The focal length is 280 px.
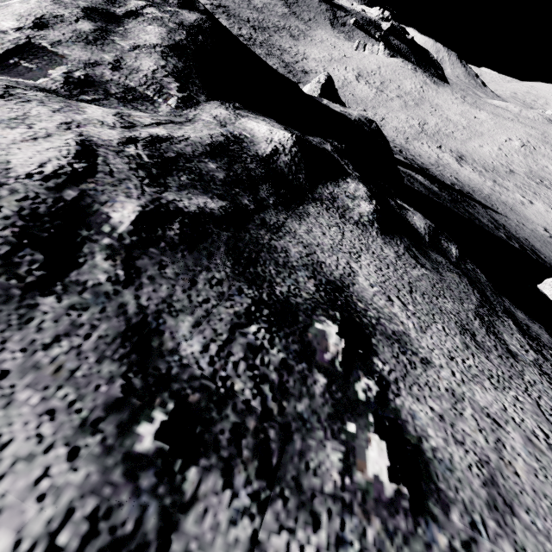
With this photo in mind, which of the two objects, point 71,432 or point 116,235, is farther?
point 116,235

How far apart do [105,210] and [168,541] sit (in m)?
1.42

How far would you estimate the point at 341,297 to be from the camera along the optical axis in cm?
185

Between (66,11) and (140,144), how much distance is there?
2849mm

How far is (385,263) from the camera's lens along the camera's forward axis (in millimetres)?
2443

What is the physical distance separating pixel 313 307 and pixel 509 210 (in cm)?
2990

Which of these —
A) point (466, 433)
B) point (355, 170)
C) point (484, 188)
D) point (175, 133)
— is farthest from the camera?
point (484, 188)

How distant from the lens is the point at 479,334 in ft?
7.10

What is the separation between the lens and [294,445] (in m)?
1.07

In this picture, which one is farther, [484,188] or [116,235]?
[484,188]

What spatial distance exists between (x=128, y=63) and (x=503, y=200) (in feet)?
106

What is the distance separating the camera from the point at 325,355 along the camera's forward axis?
1.40 m

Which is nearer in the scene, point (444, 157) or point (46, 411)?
point (46, 411)

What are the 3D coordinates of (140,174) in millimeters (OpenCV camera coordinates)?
(-889, -663, 1806)

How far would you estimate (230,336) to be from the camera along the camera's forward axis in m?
1.29

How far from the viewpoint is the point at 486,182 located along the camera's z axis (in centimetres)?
2958

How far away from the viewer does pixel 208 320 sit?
132 centimetres

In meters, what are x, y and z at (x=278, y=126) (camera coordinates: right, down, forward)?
(0.03, -1.93, 3.55)

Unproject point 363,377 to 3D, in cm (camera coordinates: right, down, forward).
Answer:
(44, 51, 140)

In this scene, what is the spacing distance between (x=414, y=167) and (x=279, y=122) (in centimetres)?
1979

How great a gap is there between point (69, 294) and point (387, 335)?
1.67 meters

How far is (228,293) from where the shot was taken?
58.2 inches

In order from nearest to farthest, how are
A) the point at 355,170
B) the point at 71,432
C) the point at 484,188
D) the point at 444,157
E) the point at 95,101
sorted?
the point at 71,432 → the point at 95,101 → the point at 355,170 → the point at 484,188 → the point at 444,157
